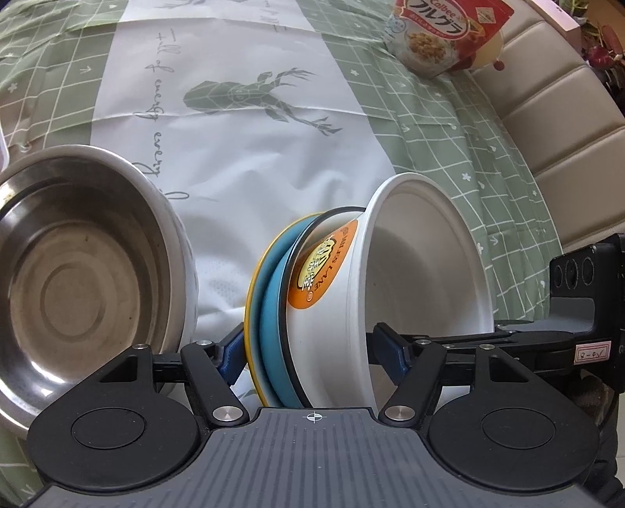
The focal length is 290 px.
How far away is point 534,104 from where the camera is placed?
0.51 meters

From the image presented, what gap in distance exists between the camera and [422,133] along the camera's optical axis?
36.9 centimetres

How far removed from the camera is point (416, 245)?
17.4 cm

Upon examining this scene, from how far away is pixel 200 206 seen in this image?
0.682 ft

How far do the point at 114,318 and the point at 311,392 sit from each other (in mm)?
142

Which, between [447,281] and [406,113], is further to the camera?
[406,113]

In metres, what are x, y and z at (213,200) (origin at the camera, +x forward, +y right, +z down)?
(0.214, -0.077, -0.044)

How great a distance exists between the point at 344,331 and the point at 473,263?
12.1 centimetres

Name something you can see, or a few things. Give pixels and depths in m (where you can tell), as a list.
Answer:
- steel bowl (78,273): 0.154 m
- yellow plate (252,301)
- cereal bag (441,31): 0.386 m
- white paper bowl (422,273): 0.179 m
- beige cushioned seat (558,129)
- blue plate (273,312)

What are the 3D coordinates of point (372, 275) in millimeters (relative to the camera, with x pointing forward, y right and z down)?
(179, 37, 11)

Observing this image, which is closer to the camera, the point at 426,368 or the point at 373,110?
the point at 426,368

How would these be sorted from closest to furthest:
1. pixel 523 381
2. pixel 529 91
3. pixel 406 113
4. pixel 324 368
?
1. pixel 523 381
2. pixel 324 368
3. pixel 406 113
4. pixel 529 91

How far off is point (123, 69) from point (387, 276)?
0.33 m

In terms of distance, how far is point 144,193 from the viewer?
0.14 m

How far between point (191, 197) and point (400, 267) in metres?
0.16

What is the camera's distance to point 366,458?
0.152 feet

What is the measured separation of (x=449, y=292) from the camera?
0.573 ft

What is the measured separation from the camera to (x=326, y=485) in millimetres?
40
